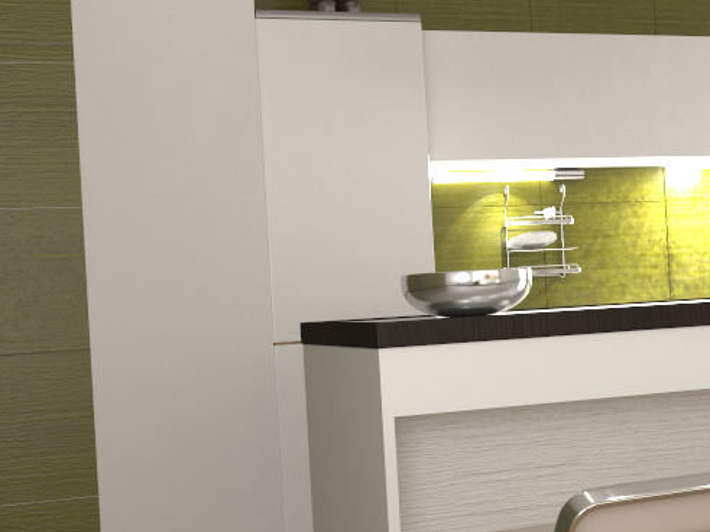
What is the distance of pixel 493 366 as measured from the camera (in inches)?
106

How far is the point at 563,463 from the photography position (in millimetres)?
2942

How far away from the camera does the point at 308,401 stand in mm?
3212

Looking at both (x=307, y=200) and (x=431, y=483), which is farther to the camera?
(x=307, y=200)

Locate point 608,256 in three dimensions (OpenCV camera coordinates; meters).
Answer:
(0.95, -0.04, 4.77)

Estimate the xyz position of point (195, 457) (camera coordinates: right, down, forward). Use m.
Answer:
(-0.47, 0.57, 3.85)

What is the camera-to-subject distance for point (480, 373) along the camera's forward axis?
2.68 metres

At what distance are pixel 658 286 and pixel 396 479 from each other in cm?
248

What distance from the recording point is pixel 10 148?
147 inches

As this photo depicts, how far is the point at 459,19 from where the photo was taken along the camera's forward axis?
465 centimetres

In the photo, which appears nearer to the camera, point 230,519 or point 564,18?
point 230,519

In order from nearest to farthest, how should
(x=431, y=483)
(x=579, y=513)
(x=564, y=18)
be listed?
(x=579, y=513), (x=431, y=483), (x=564, y=18)

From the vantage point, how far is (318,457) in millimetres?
3140

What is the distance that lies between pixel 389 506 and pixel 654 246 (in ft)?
8.30

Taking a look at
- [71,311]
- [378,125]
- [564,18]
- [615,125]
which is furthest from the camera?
[564,18]

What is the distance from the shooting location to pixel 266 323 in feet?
12.9

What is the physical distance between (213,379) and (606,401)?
135 cm

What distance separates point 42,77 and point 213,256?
704 mm

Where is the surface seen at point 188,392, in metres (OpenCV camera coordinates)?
(-0.49, 0.38, 3.85)

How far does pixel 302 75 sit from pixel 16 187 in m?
0.91

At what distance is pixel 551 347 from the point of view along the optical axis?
272 cm

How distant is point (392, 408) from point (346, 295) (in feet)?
4.60

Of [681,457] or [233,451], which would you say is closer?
[681,457]
